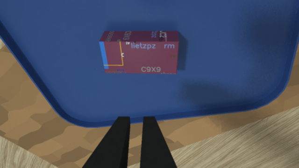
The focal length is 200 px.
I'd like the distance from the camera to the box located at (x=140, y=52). about 20.5 centimetres
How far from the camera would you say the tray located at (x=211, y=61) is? about 23.8 centimetres
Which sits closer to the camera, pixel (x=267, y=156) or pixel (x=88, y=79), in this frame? pixel (x=88, y=79)
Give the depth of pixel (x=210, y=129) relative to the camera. about 32.0 centimetres
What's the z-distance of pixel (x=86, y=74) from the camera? about 26.0 centimetres
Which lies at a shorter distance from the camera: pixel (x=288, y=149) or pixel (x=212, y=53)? pixel (x=212, y=53)
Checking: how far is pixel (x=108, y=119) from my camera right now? about 31.3 centimetres
